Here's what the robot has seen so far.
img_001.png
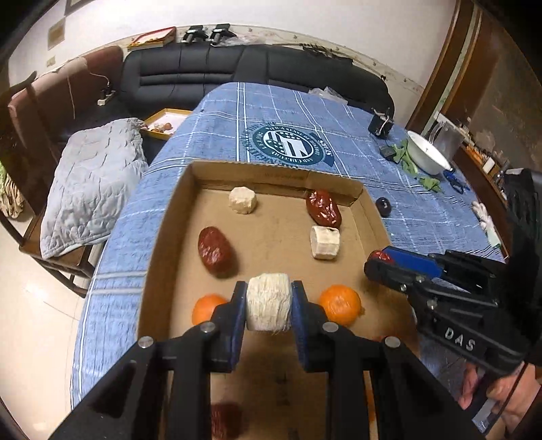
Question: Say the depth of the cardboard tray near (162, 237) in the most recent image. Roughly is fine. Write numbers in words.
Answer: Fourteen centimetres.

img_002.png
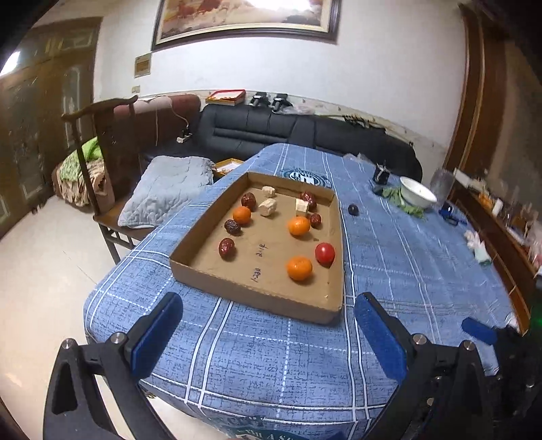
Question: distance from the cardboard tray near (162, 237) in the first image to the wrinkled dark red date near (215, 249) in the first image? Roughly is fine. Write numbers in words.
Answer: Four centimetres.

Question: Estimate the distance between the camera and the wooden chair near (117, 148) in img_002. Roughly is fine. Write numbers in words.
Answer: Seventy-four centimetres.

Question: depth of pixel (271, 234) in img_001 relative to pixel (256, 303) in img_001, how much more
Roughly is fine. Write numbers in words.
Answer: Ten centimetres.

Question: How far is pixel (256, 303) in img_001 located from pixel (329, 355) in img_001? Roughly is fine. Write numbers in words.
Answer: Four centimetres.

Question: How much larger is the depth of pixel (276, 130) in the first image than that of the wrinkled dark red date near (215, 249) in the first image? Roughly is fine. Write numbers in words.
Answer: Eighteen centimetres.

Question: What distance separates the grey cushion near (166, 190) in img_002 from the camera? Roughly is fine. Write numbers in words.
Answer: Seventy-three centimetres.

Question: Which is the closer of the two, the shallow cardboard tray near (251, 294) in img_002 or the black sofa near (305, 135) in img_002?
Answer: The shallow cardboard tray.

